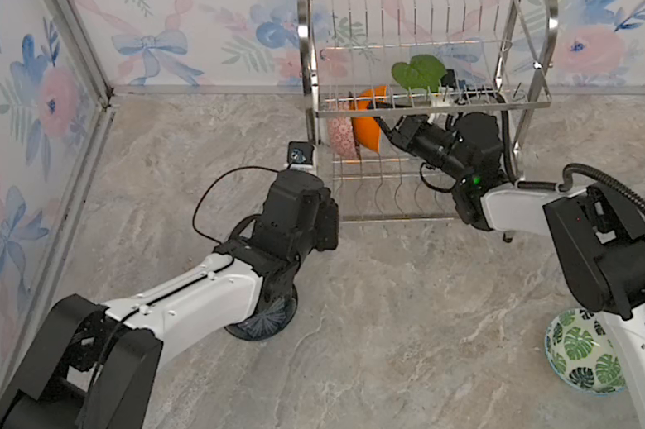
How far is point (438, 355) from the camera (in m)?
0.898
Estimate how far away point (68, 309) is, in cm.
48.3
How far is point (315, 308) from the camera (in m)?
0.941
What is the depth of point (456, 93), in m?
0.961
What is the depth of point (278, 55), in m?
1.201
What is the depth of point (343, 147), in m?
1.007
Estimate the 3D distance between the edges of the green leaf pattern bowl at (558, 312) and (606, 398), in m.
0.129
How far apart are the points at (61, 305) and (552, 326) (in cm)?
65.1
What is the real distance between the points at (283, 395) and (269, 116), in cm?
53.2
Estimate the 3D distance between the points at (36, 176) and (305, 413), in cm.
61.1
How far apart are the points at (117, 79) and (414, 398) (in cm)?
84.8
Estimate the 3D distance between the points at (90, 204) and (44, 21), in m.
0.328
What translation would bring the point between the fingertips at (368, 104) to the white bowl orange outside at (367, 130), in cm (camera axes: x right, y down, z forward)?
-0.3, 4.1, -0.1
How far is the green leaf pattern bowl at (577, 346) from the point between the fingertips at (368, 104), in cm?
48.0
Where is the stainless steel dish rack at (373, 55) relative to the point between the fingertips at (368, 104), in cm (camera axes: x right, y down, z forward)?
1.0, -11.2, 21.1
